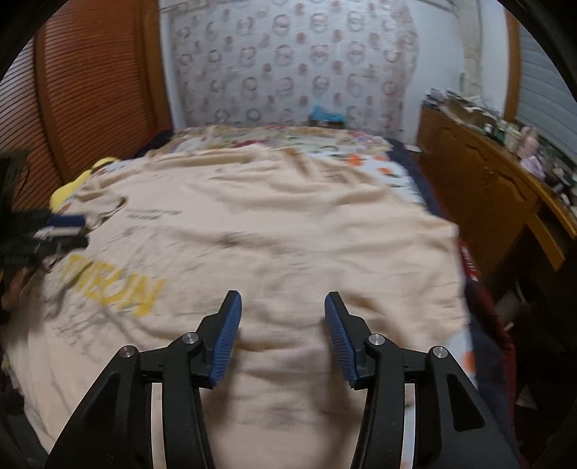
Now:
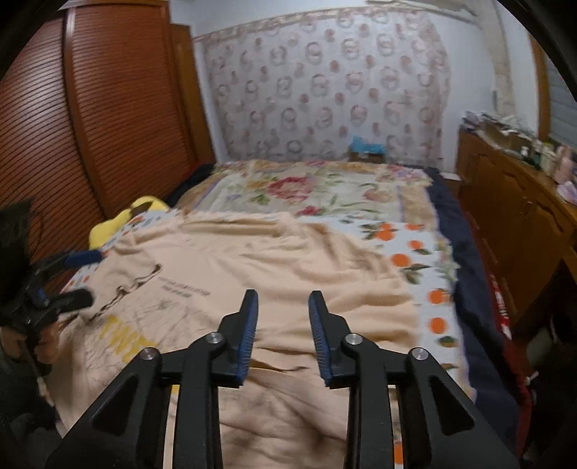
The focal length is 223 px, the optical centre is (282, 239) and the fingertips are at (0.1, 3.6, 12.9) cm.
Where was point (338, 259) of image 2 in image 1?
[313, 174]
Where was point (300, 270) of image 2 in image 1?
[277, 184]
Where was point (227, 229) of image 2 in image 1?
[196, 161]
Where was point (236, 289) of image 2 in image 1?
[209, 204]
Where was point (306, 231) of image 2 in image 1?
[278, 155]
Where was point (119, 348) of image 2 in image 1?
[80, 285]
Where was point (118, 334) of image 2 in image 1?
[79, 272]
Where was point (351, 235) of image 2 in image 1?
[322, 156]
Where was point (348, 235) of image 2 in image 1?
[319, 157]
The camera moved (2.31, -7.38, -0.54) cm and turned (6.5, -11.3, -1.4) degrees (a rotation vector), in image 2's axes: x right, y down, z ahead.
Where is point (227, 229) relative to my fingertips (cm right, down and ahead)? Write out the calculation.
Match in image 1: (196, 161)
Lens distortion: too large to triangulate
Depth ≈ 36.1 cm
Right of the camera ≈ -9.1 cm
Down from the camera ≈ -1.5 cm
Offset = (right, down, depth) - fingertips = (-9.1, -1.5, 36.1) - (0.1, 3.6, 12.9) = (-9.2, -5.1, 23.2) cm
Would the fingertips close on that exact spot? no
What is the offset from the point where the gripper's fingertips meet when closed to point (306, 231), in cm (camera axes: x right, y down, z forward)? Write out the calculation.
Match in image 1: (278, 155)
Lens distortion: too large to triangulate
Depth ≈ 31.5 cm
Right of the camera = (x - centre x) * depth / focal length = (306 - 282) * 31.5 / 223 = 3.4 cm
Down from the camera = (y - centre y) * depth / focal length = (231 - 239) * 31.5 / 223 = -1.1 cm
Offset = (right, down, depth) - fingertips = (3.4, -1.1, 31.5) - (0.1, 3.6, 12.9) = (3.3, -4.7, 18.6) cm
Would the fingertips close on that exact spot? no
